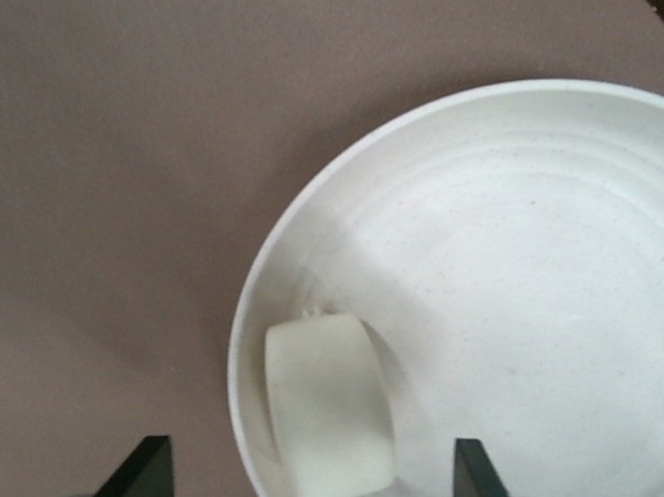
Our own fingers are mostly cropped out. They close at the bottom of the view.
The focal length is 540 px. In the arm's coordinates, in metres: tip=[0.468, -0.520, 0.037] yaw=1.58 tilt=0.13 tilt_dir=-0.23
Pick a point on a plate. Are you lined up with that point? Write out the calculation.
Plate: at (554, 252)
Where the gripper would land: (312, 474)
Offset right in the image ≈ 0.082 m
Offset up in the image ≈ 0.062 m
Image right, in the arm's axes = (cos(yaw), sin(yaw)) = (cos(1.58), sin(1.58)) = (-0.009, 1.000)
Image up, in the arm's axes = (-sin(yaw), cos(yaw)) = (-1.000, -0.009)
Move = offset right · image right + offset up · image up = 0.082 · (-0.009, 1.000) + 0.062 · (-1.000, -0.009) = (-0.063, 0.081) m
New position = tip + move = (0.468, -0.520) + (-0.063, 0.081) = (0.405, -0.439) m
Distance to move = √((-0.063)² + 0.081²) = 0.103 m
Lined up (within 0.02 m)? 0.103 ≥ 0.02, so no
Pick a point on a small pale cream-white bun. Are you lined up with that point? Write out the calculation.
Small pale cream-white bun: at (328, 398)
Where the gripper would land: (312, 474)
Offset right in the image ≈ 0.005 m
Offset up in the image ≈ 0.025 m
Image right, in the arm's axes = (cos(yaw), sin(yaw)) = (cos(1.58), sin(1.58)) = (-0.009, 1.000)
Image up, in the arm's axes = (-sin(yaw), cos(yaw)) = (-1.000, -0.009)
Move = offset right · image right + offset up · image up = 0.005 · (-0.009, 1.000) + 0.025 · (-1.000, -0.009) = (-0.025, 0.005) m
New position = tip + move = (0.468, -0.520) + (-0.025, 0.005) = (0.443, -0.515) m
Distance to move = √((-0.025)² + 0.005²) = 0.025 m
Lined up (within 0.02 m)? 0.025 ≥ 0.02, so no
